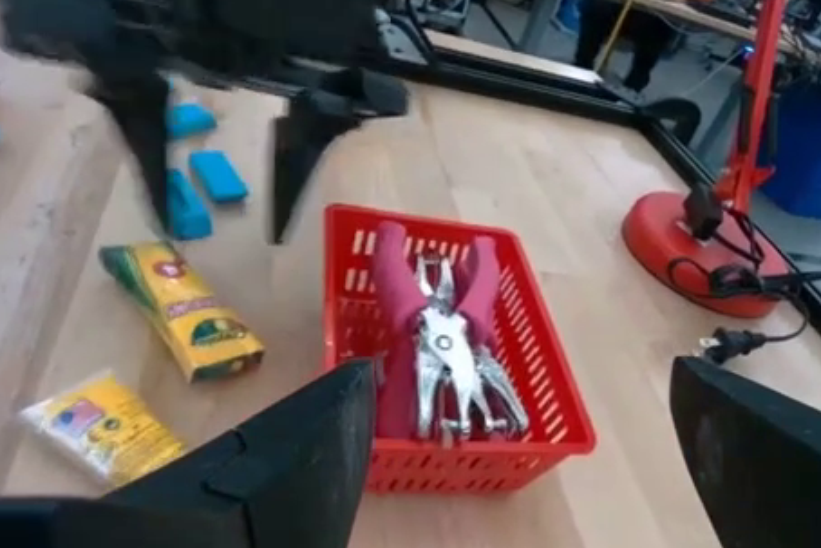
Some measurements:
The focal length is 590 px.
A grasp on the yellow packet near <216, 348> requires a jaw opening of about 3.0 cm.
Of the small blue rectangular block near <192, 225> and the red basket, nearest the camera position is the red basket.
